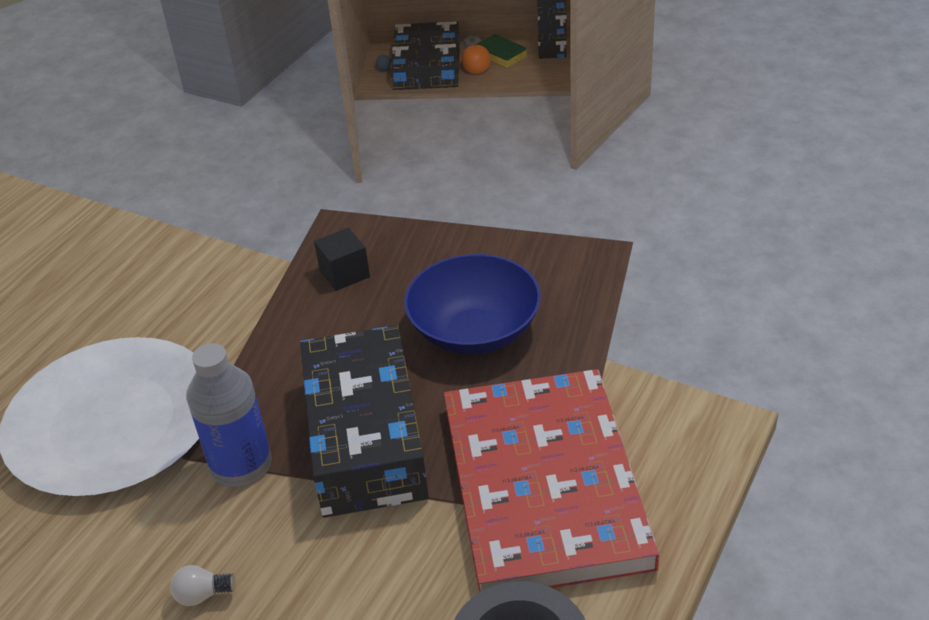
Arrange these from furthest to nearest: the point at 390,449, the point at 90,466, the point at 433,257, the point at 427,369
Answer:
1. the point at 433,257
2. the point at 427,369
3. the point at 90,466
4. the point at 390,449

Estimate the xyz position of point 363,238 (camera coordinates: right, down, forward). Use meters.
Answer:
(-0.120, -0.085, 1.376)

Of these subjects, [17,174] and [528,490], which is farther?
[17,174]

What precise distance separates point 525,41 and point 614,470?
204.3 centimetres

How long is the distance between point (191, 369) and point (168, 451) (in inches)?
4.39

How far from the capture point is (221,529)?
106.9 cm

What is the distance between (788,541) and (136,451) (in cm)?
105.3

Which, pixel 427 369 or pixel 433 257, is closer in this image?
pixel 427 369

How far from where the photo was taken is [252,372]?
121.8cm

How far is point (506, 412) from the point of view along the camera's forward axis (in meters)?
1.12

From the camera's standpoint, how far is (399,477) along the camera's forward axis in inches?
41.28

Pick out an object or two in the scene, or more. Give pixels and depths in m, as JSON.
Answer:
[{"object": "cube", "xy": [342, 258], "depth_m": 1.284}, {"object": "book", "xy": [547, 483], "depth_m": 1.051}]

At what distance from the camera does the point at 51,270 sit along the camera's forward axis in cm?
137.3

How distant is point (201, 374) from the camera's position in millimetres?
1024

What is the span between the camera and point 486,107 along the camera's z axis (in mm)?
2736

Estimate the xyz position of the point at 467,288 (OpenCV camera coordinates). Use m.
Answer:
(0.003, -0.024, 1.272)

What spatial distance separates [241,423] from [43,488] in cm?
20.9

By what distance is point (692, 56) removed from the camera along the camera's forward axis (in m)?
2.85
